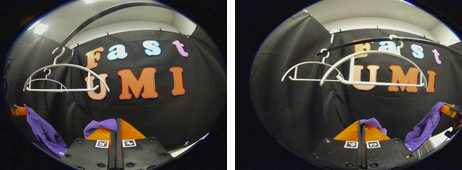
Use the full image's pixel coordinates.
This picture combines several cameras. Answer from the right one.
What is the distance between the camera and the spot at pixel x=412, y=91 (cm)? 56.5 centimeters
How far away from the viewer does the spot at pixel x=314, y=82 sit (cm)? 65.8 centimeters
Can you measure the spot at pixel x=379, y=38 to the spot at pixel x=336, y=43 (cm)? 95.8 centimeters
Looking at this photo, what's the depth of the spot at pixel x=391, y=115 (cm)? 68.5 centimeters
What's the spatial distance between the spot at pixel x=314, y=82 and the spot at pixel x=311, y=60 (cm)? 23.7 centimeters
